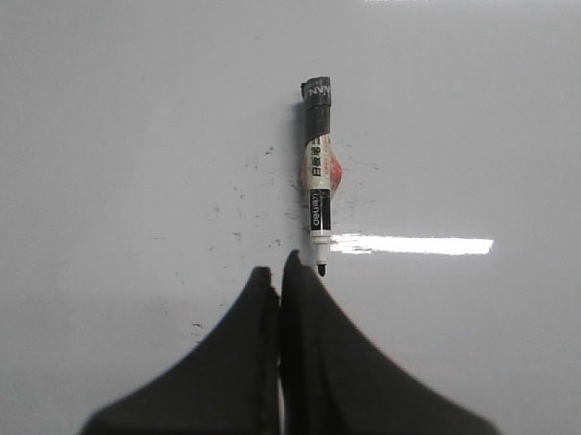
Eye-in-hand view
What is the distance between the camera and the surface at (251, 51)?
approximately 35.6 cm
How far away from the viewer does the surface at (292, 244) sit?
approximately 34.1 cm
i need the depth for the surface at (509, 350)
approximately 33.0 cm
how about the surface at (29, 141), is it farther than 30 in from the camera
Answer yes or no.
no
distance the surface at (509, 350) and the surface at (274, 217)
approximately 18.6 cm
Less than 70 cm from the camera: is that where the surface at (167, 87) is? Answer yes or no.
yes
